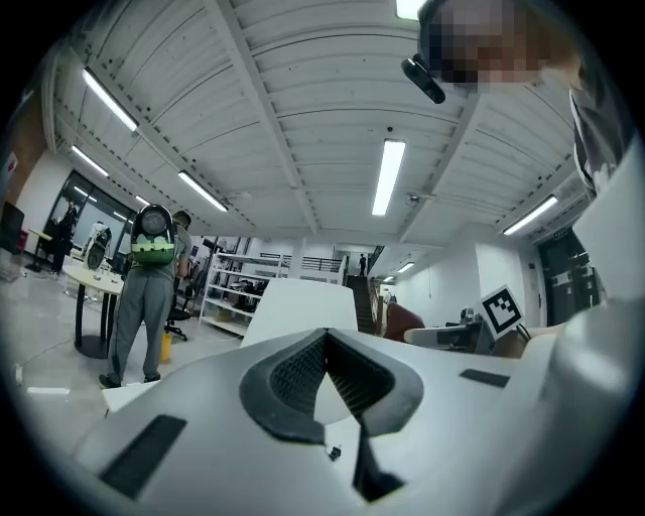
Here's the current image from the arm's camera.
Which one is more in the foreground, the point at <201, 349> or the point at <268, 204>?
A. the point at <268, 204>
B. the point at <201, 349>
B
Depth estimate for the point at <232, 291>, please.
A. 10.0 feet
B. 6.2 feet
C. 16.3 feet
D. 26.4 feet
A
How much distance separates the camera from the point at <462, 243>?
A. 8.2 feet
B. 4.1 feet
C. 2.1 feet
A
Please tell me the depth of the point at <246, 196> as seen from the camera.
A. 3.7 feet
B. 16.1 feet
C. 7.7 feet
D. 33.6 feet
C
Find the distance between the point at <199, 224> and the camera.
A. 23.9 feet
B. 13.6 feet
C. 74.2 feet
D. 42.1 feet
B
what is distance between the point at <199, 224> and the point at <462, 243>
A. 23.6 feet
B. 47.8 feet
A
